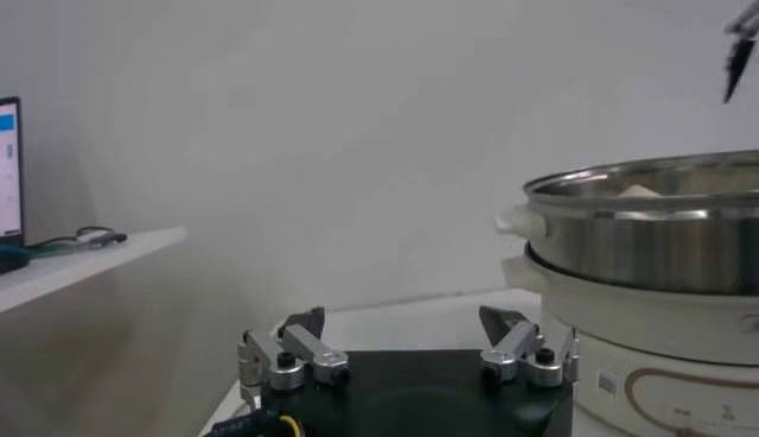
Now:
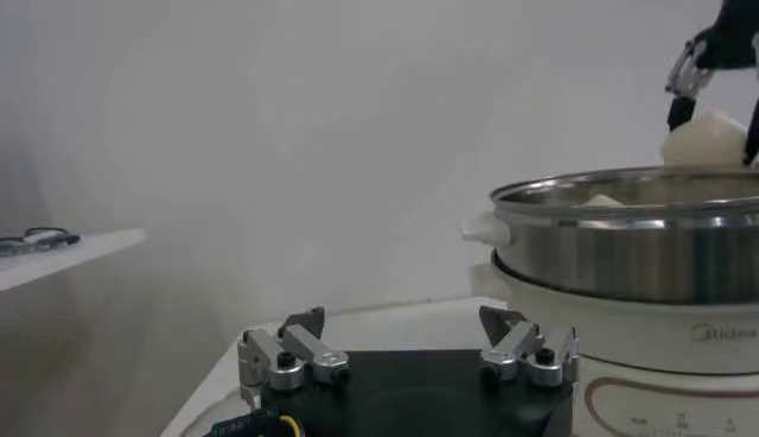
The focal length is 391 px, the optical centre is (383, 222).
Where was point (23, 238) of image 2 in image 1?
[76, 237]
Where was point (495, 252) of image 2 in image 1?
[528, 245]
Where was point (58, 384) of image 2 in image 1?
[110, 372]
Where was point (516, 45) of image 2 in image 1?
[546, 35]
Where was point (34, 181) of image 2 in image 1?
[84, 183]
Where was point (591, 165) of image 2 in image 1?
[625, 155]
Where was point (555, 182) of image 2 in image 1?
[589, 173]
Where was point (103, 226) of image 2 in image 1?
[146, 224]
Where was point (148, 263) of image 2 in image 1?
[188, 259]
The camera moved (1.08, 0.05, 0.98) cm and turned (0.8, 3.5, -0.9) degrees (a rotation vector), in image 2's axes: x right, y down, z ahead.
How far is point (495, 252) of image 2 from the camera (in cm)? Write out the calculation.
In image 1: (528, 245)
Lens distortion: small
Without the rotation = (528, 245) rotated by (-0.8, -3.5, 0.9) degrees = (501, 252)
Shift in x = 501 - 495 = 6 px, too small to triangulate
Estimated depth ≈ 41.8 cm
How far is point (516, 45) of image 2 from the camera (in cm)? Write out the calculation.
In image 1: (546, 35)
Lens distortion: small
Without the rotation = (546, 35) rotated by (-0.8, -3.5, 0.9) degrees = (520, 48)
Shift in x = 520 - 516 = 4 px, too small to triangulate
Estimated depth ≈ 65.2 cm
